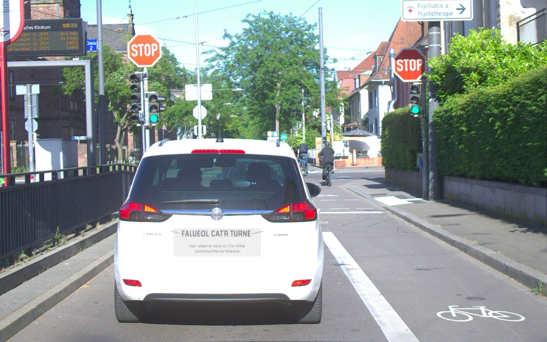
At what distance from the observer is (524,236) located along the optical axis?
15134 millimetres

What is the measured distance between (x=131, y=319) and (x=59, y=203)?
4.61 metres

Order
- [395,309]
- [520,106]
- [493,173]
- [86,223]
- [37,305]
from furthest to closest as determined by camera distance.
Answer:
[493,173], [520,106], [86,223], [395,309], [37,305]

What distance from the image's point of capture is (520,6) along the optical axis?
3193 cm

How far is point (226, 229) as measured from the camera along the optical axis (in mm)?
7655

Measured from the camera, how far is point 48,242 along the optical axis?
11.8 metres

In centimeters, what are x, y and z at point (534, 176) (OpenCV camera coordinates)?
(449, 15, 1667)

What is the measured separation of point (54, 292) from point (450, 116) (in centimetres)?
1561

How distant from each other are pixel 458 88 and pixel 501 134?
5.91 metres

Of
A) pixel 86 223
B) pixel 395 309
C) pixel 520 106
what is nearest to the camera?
pixel 395 309

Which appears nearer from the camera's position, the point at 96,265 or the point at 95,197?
the point at 96,265

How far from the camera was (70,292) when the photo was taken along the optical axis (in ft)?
32.6

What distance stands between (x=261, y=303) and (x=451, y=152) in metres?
16.9

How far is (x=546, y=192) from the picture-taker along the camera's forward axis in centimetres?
1633

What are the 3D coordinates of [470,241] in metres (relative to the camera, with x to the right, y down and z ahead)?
(3.06, 1.12, 15.01)

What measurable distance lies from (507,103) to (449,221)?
2481mm

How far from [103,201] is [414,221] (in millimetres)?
7375

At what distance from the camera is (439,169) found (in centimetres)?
2827

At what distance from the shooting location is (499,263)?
12.8 m

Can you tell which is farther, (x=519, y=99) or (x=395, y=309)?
(x=519, y=99)

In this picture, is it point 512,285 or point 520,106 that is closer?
point 512,285

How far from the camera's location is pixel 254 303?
7.64 m

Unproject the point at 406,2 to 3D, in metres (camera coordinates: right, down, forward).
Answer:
(3.37, -4.11, 24.50)
